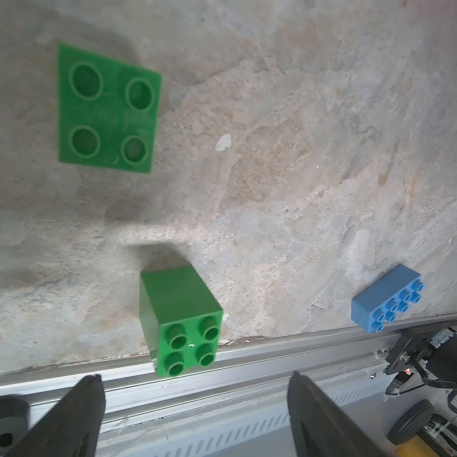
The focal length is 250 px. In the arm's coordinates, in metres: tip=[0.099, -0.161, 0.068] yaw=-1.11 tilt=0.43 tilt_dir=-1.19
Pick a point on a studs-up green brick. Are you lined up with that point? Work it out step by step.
Studs-up green brick: at (109, 91)
Where the gripper would land: (177, 342)
Gap right in the image ≈ -0.011 m
Gap up in the image ≈ 0.090 m
Image right, in the arm's axes = (cos(yaw), sin(yaw)) = (cos(-1.11), sin(-1.11)) = (0.445, -0.896)
Image up, in the arm's axes = (-sin(yaw), cos(yaw)) = (0.896, 0.445)
Move = gap right * image right + gap up * image up = -0.011 * (0.445, -0.896) + 0.090 * (0.896, 0.445) = (0.076, 0.050) m
Target = tip + move = (0.099, -0.161) + (0.076, 0.050) = (0.175, -0.111) m
Length of the move = sqrt(0.076^2 + 0.050^2) = 0.091 m
Lined up (within 0.02 m)? 0.091 >= 0.02, so no
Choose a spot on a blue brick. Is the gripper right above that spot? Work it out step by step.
Blue brick: at (388, 297)
Where the gripper would land: (177, 342)
Gap right in the image ≈ 0.209 m
Gap up in the image ≈ -0.066 m, after correcting for the viewing angle (in raw pixels, the point is above the landing spot)
Image right, in the arm's axes = (cos(yaw), sin(yaw)) = (cos(-1.11), sin(-1.11)) = (0.445, -0.896)
Image up, in the arm's axes = (-sin(yaw), cos(yaw)) = (0.896, 0.445)
Move = gap right * image right + gap up * image up = 0.209 * (0.445, -0.896) + (-0.066) * (0.896, 0.445) = (0.034, -0.217) m
Target = tip + move = (0.099, -0.161) + (0.034, -0.217) = (0.133, -0.378) m
Length of the move = sqrt(0.034^2 + (-0.217)^2) = 0.220 m
Lined up (within 0.02 m)? 0.220 >= 0.02, so no
